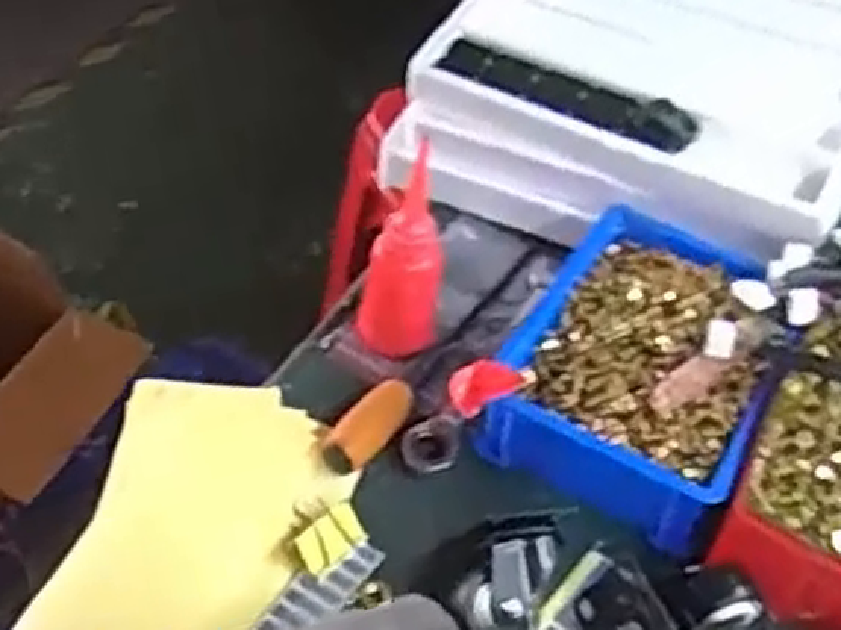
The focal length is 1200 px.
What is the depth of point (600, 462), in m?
0.708
